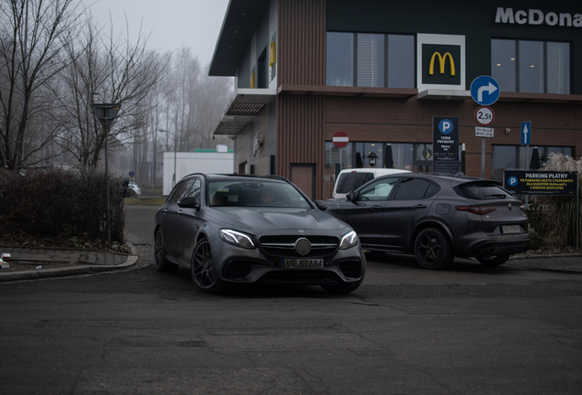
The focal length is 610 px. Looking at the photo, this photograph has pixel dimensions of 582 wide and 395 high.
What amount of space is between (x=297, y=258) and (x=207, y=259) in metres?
1.15

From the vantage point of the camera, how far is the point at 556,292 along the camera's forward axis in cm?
797

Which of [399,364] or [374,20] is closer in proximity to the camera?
[399,364]

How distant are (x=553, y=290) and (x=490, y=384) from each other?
492 cm

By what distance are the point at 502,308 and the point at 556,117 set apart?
21.9 metres

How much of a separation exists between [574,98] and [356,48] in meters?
9.28

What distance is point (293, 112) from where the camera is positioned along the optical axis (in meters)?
24.6

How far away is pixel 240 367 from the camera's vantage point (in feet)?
13.4

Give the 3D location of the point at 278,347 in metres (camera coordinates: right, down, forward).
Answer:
(-0.09, 1.14, 4.63)

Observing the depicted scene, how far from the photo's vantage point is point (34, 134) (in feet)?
55.8

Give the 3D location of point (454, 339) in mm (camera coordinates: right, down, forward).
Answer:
(1344, 1171, 5016)

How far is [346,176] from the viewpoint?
16.9 meters

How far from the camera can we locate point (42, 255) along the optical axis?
33.6 feet

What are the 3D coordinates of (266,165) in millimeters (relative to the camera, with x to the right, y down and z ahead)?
(-1067, -1429, 26812)

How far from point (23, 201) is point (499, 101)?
1991 cm

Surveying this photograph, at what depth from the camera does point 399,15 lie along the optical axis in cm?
2500

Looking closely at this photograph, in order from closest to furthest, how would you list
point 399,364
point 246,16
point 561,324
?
point 399,364 < point 561,324 < point 246,16

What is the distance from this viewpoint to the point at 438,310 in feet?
21.1

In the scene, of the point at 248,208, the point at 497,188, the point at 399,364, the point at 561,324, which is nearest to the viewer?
the point at 399,364

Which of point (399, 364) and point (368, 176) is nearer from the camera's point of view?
point (399, 364)

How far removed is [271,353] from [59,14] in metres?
12.2

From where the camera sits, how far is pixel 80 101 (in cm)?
1816

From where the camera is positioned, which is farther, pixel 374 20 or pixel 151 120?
pixel 151 120
